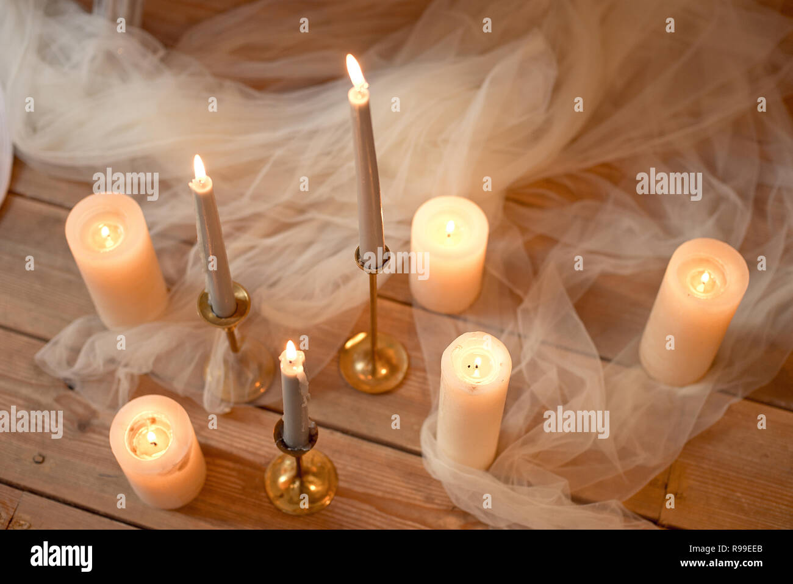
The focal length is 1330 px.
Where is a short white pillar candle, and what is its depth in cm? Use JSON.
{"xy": [693, 310], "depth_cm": 117.0}
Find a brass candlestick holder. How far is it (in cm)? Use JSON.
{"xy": [373, 346], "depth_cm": 122.9}
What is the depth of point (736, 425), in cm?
123.2
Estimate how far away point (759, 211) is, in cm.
134.2
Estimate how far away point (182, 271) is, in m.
1.316
